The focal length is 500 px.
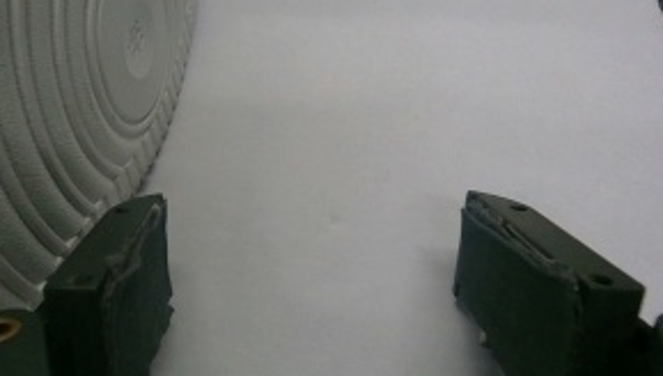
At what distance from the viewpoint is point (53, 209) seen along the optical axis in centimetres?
8.6

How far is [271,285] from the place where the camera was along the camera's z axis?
10.9 centimetres

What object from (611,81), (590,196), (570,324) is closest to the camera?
(570,324)

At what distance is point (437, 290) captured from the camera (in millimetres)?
110

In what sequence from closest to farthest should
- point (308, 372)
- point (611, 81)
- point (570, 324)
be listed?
point (570, 324) → point (308, 372) → point (611, 81)

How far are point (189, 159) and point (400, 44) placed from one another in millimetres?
71

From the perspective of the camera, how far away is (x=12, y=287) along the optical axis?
7.7cm

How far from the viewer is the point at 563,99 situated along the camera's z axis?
0.463 feet

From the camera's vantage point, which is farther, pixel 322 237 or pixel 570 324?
pixel 322 237

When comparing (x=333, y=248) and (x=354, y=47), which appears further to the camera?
(x=354, y=47)

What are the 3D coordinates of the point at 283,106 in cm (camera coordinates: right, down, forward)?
(-1.4, -2.2, 13.7)

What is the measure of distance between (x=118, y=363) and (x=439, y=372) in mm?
64

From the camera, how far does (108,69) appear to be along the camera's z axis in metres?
0.099

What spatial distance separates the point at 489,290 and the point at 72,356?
6.4 centimetres

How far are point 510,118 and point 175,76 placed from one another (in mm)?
90

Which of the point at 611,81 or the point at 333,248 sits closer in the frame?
the point at 333,248

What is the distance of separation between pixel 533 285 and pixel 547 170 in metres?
0.062

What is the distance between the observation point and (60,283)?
0.060 metres

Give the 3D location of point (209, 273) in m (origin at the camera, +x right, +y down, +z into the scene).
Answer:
(-0.028, 0.019, 0.110)

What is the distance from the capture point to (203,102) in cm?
13.8

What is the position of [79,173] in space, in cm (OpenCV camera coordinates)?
(-4.9, -0.3, 9.2)

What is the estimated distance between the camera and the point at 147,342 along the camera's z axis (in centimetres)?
7.6
